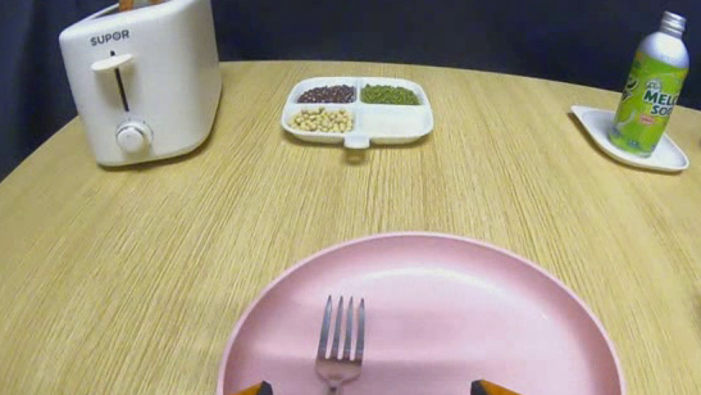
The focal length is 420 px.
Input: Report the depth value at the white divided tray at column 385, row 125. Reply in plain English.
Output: That's 40.2 cm.
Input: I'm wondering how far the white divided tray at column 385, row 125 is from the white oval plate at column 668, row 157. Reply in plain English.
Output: Just about 34.5 cm.
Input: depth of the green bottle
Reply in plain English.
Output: 32.6 cm or so.
